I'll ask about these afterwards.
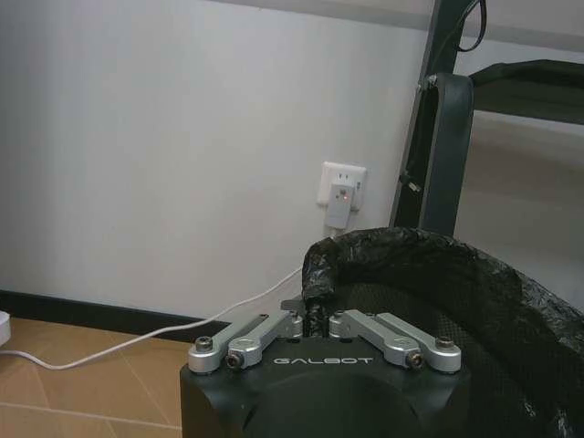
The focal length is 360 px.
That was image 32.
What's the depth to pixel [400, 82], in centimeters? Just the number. 66.3
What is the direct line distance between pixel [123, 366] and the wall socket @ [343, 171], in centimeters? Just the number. 57.2
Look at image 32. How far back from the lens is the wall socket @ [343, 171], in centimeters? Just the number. 69.8
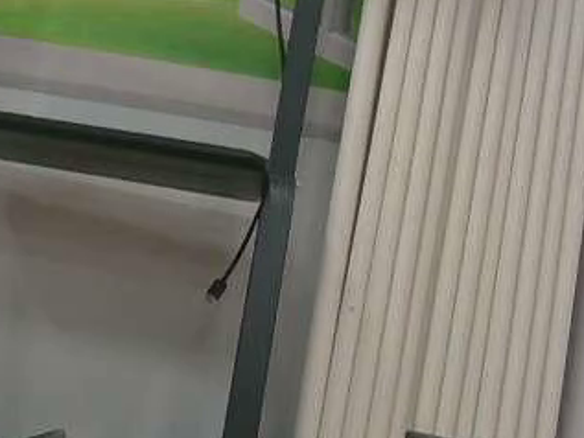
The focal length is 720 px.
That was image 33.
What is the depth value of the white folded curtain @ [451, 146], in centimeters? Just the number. 110.7
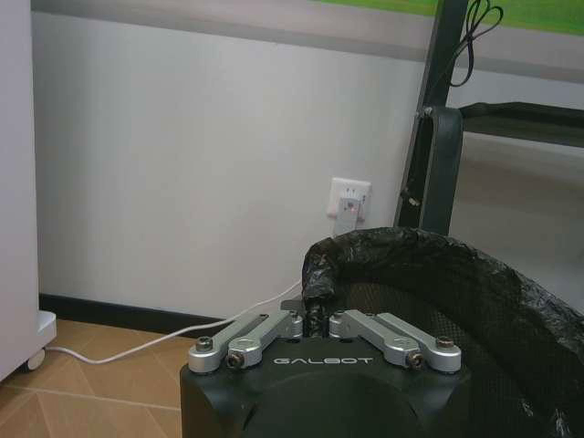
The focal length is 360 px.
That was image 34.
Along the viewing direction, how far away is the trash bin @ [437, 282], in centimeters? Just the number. 28.1
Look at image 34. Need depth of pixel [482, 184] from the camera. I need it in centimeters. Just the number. 77.8
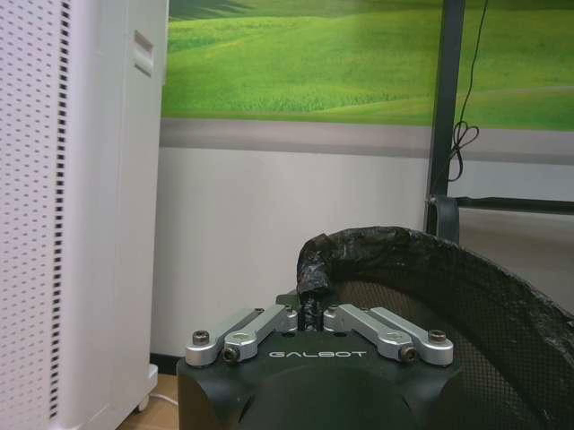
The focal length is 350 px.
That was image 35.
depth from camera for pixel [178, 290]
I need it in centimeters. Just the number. 105.9
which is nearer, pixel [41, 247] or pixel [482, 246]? pixel [41, 247]
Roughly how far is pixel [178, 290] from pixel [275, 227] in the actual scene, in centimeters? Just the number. 35.3
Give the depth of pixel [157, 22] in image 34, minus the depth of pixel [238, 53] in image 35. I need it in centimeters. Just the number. -26.7
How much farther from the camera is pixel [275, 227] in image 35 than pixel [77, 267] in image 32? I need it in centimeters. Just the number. 23.6
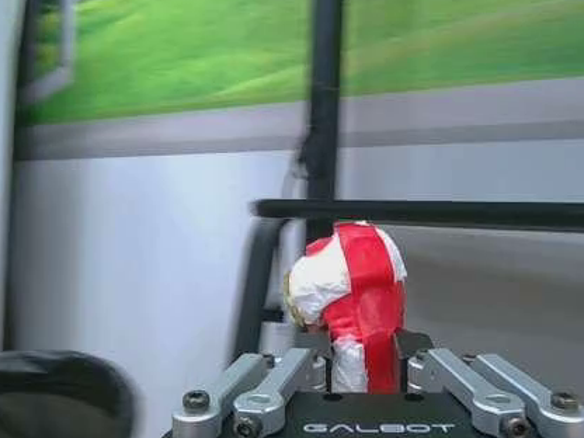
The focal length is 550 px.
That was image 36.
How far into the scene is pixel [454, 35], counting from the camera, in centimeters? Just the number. 81.1
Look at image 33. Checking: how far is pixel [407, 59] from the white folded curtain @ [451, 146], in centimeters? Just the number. 14.3
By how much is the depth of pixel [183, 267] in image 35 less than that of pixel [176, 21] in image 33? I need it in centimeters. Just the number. 15.9
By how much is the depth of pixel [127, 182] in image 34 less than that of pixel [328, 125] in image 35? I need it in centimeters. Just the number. 16.7
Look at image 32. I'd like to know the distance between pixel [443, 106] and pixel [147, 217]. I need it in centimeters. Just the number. 58.5
